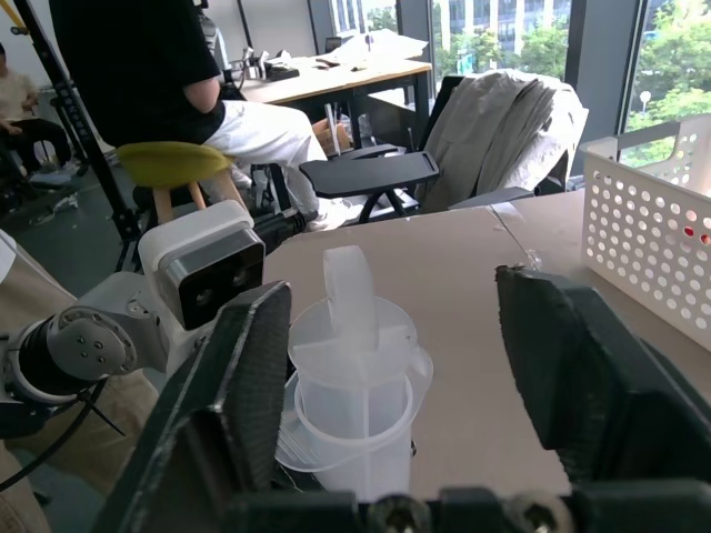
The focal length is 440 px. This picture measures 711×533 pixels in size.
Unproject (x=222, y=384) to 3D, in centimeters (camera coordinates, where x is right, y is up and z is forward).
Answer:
(-1.7, -1.8, 6.4)

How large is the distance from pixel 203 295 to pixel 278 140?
1442 mm

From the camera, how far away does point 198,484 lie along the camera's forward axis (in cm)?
6.5

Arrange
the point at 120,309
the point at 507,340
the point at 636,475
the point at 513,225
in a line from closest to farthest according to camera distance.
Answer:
1. the point at 636,475
2. the point at 507,340
3. the point at 120,309
4. the point at 513,225

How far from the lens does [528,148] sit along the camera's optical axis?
1.030 metres

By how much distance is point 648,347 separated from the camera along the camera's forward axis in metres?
0.065

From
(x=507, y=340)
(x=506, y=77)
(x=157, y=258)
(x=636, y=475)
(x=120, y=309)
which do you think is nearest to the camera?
(x=636, y=475)

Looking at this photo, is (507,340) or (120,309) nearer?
(507,340)

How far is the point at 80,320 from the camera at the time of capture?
0.908 feet

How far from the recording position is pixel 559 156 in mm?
1023

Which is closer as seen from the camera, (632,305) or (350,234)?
(632,305)

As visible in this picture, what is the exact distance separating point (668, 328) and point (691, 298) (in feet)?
0.207

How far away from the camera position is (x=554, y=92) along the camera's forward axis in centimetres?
98.8

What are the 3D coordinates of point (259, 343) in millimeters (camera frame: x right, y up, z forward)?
(-14, -14, 77)

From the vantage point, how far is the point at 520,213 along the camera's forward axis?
63.1cm

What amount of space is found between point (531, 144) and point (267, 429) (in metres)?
1.097

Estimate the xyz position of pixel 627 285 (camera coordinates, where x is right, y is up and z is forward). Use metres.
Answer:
(0.292, -0.022, 0.436)

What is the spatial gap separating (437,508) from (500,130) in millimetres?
1201

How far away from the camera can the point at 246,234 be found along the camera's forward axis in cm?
19.9

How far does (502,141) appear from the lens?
3.651 ft

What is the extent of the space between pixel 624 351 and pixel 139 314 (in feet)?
0.890

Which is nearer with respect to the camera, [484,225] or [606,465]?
[606,465]

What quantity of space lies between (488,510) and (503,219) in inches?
24.62
